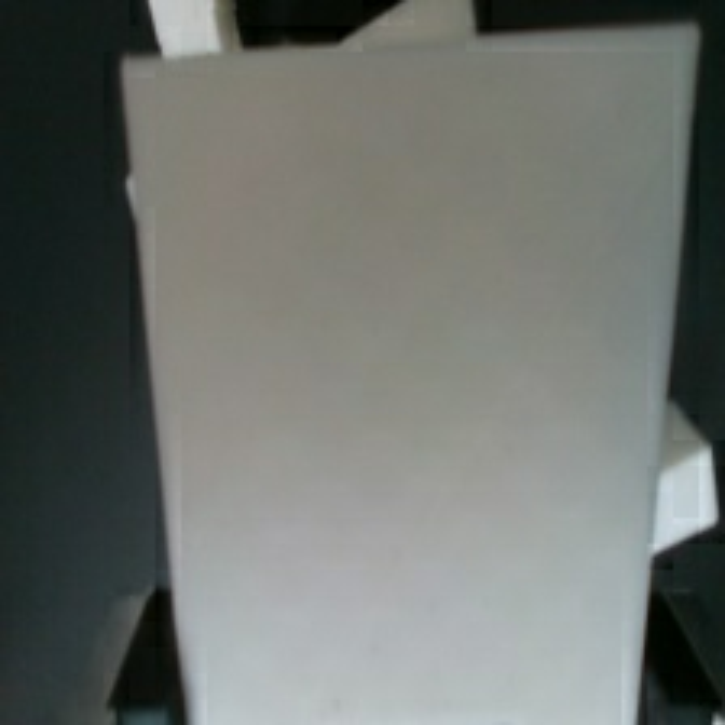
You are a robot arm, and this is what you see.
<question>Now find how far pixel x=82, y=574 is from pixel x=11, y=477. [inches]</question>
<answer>It's about 1.7 inches.</answer>
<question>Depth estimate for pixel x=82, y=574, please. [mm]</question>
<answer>I'd say 257 millimetres.</answer>
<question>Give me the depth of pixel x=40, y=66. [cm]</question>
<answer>21.1 centimetres from the camera.</answer>
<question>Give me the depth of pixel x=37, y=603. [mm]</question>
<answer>Its depth is about 260 millimetres.</answer>
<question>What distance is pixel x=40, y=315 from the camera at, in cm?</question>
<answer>I'd estimate 23.1 centimetres.</answer>
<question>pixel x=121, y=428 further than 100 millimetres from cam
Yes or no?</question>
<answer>Yes</answer>
